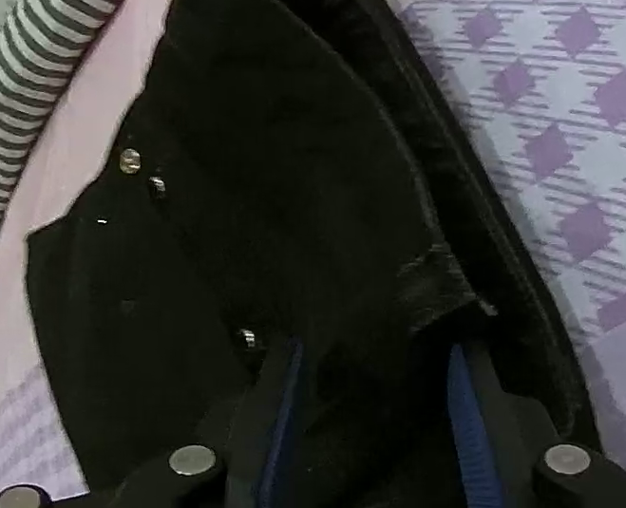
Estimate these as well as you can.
Could you estimate how far point x=478, y=395 is from the camera in inches?
Answer: 3.9 inches
what is distance of point x=328, y=86 to the camera
In inches, please.
Answer: 6.0 inches
Give me the difference in range between point x=133, y=326 and point x=233, y=123, the first being farther. In inches, please.
Answer: 2.3 inches
What distance is there between point x=133, y=326 and point x=351, y=12 in inches?
Answer: 6.1 inches
Does point x=127, y=60 appear deeper in the image than point x=453, y=47?
Answer: yes
the depth at point x=351, y=12 in inches?
Answer: 6.7 inches
Taking depth into account, what's the distance between point x=328, y=86 and point x=233, y=123 in inches?
Answer: 1.6 inches
So how far is point x=478, y=395 from point x=453, y=47 in inches?
Answer: 5.4 inches
